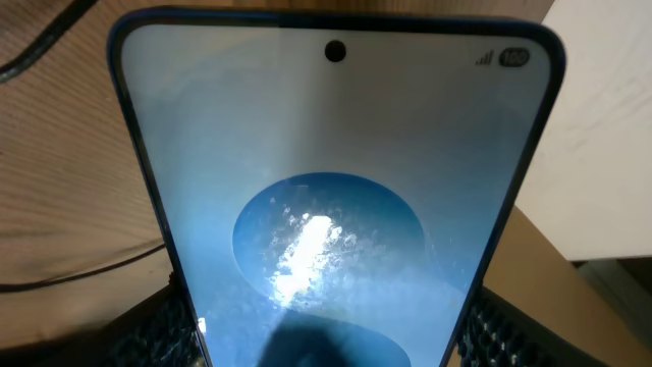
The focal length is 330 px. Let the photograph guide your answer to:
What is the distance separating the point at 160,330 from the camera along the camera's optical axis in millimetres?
82

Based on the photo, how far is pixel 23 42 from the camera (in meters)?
0.13

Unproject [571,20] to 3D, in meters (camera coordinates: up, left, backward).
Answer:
(0.203, -0.302, -0.408)

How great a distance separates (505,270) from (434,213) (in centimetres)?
85.9

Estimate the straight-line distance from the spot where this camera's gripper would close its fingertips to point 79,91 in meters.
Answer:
0.16

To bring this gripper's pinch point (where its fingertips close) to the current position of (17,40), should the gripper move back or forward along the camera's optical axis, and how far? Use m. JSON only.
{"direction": "forward", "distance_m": 0.034}

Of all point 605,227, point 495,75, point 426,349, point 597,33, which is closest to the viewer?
point 495,75

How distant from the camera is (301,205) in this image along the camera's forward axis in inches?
2.89

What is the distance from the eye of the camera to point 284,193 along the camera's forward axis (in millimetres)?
72

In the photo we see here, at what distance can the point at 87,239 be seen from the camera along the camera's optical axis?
26.3 centimetres

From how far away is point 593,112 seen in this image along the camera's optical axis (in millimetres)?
469

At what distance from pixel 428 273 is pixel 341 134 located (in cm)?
4.3

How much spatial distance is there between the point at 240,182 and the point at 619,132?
57.0cm

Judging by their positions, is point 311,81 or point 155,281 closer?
point 311,81

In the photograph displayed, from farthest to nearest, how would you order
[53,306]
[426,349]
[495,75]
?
[53,306] → [426,349] → [495,75]

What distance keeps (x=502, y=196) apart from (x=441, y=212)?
1.3cm

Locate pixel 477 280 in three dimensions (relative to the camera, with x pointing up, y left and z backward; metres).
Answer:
(-0.025, -0.038, -0.084)

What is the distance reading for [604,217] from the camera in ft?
1.94

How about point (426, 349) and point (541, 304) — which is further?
point (541, 304)

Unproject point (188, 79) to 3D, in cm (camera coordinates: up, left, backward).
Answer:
(1.9, 2.6, -6.1)

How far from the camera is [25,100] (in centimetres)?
15.0

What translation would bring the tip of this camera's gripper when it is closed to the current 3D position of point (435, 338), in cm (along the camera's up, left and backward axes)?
(-1.1, -3.2, 0.0)

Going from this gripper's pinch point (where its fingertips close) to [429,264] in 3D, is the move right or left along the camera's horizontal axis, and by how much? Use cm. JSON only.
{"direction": "right", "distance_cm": 2.6}

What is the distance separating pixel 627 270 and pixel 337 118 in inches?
39.35

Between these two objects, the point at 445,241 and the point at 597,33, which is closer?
the point at 445,241

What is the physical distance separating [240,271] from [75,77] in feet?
0.46

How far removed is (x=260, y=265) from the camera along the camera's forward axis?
83mm
